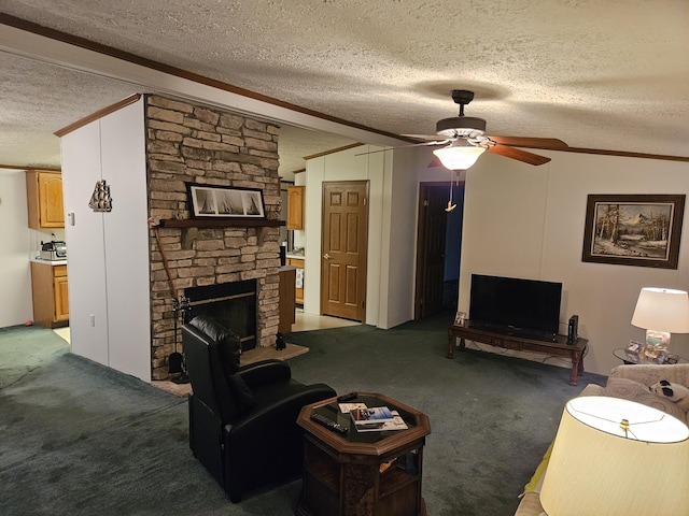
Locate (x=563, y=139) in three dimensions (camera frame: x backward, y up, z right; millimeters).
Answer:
(-4043, 1092, 2011)

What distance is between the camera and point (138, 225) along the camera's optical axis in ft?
12.3

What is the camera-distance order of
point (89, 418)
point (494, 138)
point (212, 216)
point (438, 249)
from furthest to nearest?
point (438, 249), point (212, 216), point (89, 418), point (494, 138)

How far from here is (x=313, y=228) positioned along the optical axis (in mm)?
6840

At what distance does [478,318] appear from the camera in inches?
196

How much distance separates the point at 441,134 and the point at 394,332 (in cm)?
351

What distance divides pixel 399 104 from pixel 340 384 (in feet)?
8.26

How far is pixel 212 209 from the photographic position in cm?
401

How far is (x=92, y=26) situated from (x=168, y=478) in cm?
257

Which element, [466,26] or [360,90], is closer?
[466,26]

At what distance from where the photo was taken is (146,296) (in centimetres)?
374

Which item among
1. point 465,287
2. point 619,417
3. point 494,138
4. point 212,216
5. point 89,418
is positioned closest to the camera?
point 619,417

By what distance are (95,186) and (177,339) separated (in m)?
1.69

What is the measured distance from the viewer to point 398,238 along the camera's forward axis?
6184 millimetres

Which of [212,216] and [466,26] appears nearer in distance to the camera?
[466,26]

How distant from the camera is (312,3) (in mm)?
1784

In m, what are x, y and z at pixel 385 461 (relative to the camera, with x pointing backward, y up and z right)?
(-2.02, -0.94, 0.19)

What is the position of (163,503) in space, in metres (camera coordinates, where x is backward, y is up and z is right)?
(-2.37, -1.32, -0.98)

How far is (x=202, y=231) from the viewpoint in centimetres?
403

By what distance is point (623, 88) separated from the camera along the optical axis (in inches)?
84.2

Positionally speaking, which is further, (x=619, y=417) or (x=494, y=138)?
(x=494, y=138)

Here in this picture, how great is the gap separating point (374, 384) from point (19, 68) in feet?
11.8

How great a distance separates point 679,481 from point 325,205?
5.96m
